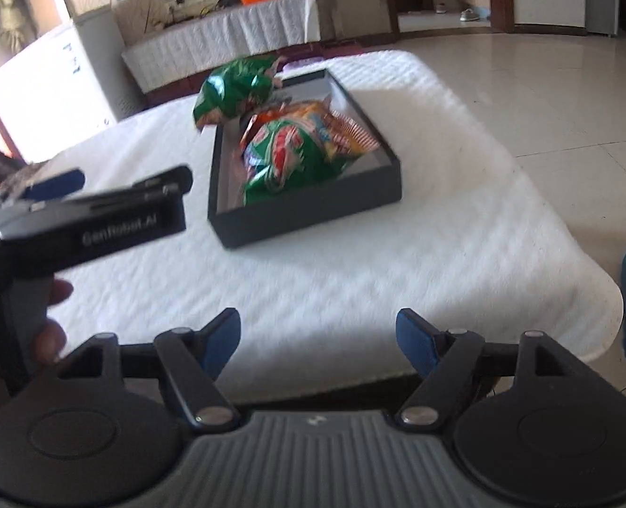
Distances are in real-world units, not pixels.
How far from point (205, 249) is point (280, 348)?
About 13.5 centimeters.
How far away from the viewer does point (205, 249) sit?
About 31.9 centimeters.
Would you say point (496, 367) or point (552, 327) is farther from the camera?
Point (552, 327).
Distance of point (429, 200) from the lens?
About 28.7 centimeters.
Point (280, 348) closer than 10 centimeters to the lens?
No.
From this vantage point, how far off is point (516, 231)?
About 23.6 centimeters.
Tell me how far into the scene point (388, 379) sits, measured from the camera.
About 22.6 centimeters.
